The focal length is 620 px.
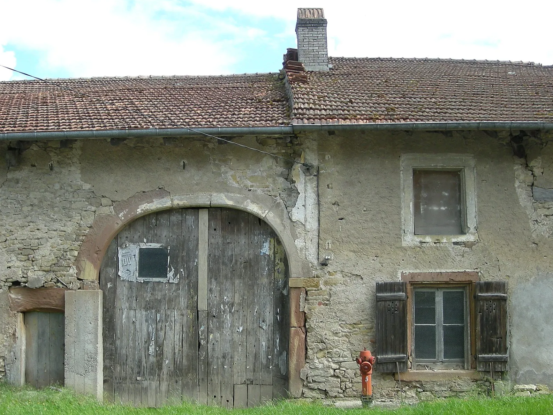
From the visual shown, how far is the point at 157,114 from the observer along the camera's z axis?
335 inches

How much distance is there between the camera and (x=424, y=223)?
8.36m

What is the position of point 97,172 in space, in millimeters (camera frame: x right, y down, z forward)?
(-2415, -478, 8295)

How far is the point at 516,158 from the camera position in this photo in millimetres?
8330

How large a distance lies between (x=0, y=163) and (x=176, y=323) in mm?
3233

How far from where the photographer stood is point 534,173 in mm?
8309

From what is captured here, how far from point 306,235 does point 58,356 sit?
3.73 m

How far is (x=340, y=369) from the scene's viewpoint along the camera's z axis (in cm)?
795

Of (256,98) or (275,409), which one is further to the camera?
(256,98)

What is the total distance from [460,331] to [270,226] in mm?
2870

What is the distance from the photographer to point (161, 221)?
27.6ft

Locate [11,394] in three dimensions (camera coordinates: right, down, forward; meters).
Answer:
(-3.38, 2.39, 7.79)

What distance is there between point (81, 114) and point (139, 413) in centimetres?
410

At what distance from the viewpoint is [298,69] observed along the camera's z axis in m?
10.1

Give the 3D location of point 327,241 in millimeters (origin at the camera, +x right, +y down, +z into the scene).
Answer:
(670, 451, 8120)

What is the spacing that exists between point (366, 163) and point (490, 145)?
168 centimetres

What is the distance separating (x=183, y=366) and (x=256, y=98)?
4.01 metres

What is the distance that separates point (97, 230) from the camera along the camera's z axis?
26.9 feet

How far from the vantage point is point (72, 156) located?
8.33m
